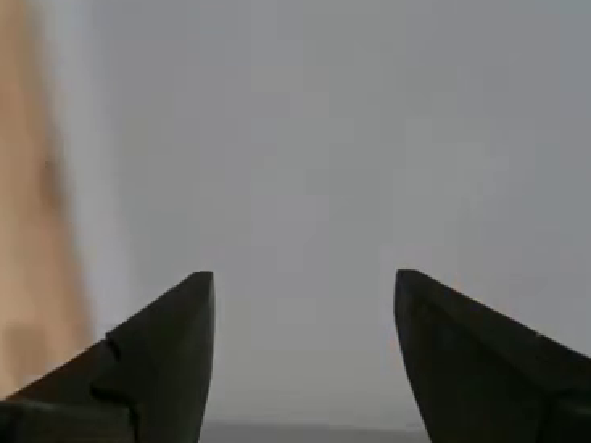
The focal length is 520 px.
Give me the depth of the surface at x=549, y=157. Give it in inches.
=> 10.0 inches
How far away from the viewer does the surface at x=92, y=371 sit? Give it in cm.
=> 6.3 centimeters
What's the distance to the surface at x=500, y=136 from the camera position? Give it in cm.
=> 25.8 centimeters
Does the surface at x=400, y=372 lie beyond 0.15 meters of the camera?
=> yes
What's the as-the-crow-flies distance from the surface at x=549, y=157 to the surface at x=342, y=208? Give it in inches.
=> 4.0 inches
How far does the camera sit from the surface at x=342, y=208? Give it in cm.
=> 28.1 centimeters
